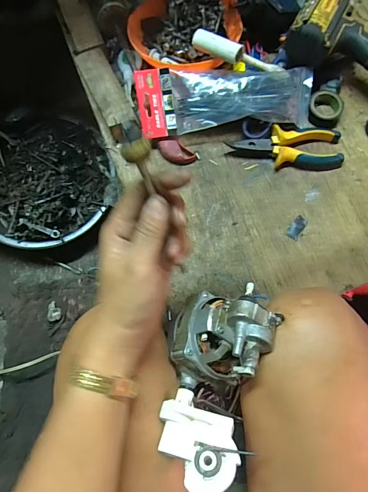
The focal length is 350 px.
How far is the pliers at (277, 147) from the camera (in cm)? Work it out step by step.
Edge pixels: (231, 149), (342, 153)
True span parallel to the image plane ~ 14.9 cm
Span in pixels = sqrt((342 - 231)**2 + (153 - 149)**2) = 111 px
Depth = focal length * true span / span in pixels = 350 * 14.9 / 111 = 47.0 cm
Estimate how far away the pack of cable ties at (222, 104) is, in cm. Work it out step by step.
Edge pixels: (137, 104), (309, 102)
True span parallel to the image plane ~ 22.3 cm
Span in pixels = sqrt((309 - 137)**2 + (104 - 102)**2) = 172 px
Depth = focal length * true span / span in pixels = 350 * 22.3 / 172 = 45.4 cm
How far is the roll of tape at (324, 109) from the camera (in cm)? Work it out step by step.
Edge pixels: (326, 90), (326, 128)
True span parallel to the image plane ~ 5.2 cm
Span in pixels = 128 - 90 = 38 px
Depth = focal length * true span / span in pixels = 350 * 5.2 / 38 = 47.9 cm
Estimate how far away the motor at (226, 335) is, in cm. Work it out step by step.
Edge pixels: (174, 323), (282, 322)
True span parallel to the image plane ~ 10.3 cm
Span in pixels = sqrt((282 - 174)**2 + (323 - 322)**2) = 108 px
Depth = focal length * true span / span in pixels = 350 * 10.3 / 108 = 33.4 cm
